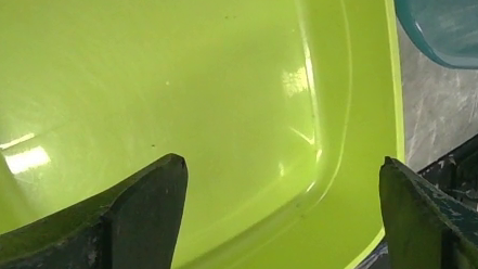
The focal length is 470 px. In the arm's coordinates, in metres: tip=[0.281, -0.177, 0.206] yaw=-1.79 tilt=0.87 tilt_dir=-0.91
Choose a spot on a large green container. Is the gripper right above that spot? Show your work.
Large green container: pixel (117, 1)
Where the gripper would land: (109, 73)
Gap right in the image ≈ 0.008 m
Gap up in the image ≈ 0.045 m
Image right, in the arm's axes = (cos(yaw), sin(yaw)) = (cos(-1.79), sin(-1.79)) = (-0.217, -0.976)
Image up, in the arm's axes = (-sin(yaw), cos(yaw)) = (0.976, -0.217)
Move = gap right · image right + gap up · image up = 0.008 · (-0.217, -0.976) + 0.045 · (0.976, -0.217) = (0.042, -0.018) m
Goal = tip + move = (0.281, -0.177) + (0.042, -0.018) = (0.323, -0.195) m
Length of the move = √(0.042² + (-0.018)²) = 0.046 m
Lined up (within 0.02 m)? 0.046 ≥ 0.02, so no
